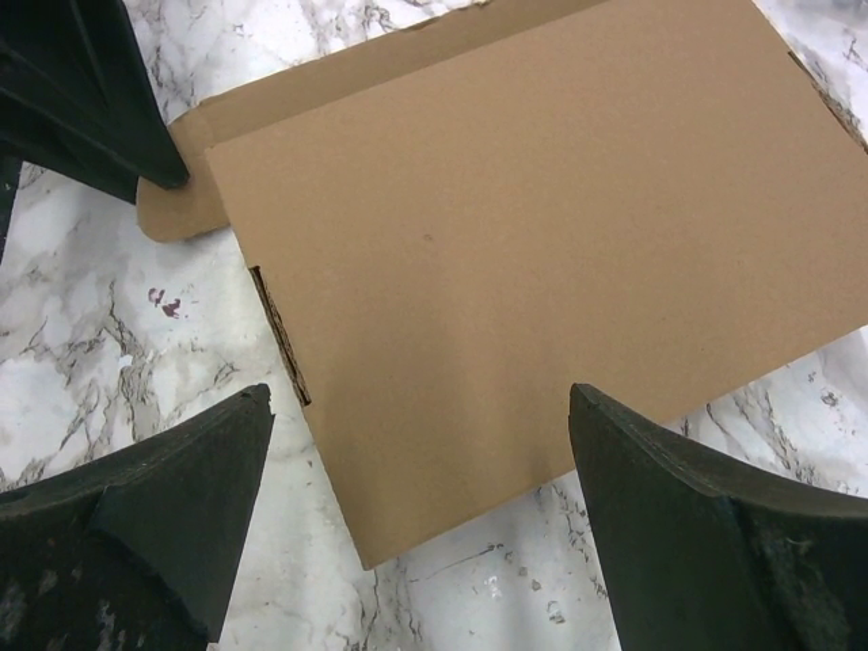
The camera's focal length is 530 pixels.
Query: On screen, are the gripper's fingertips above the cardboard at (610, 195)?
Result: no
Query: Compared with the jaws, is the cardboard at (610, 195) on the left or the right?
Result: right
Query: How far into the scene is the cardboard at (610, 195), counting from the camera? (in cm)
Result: 21.6
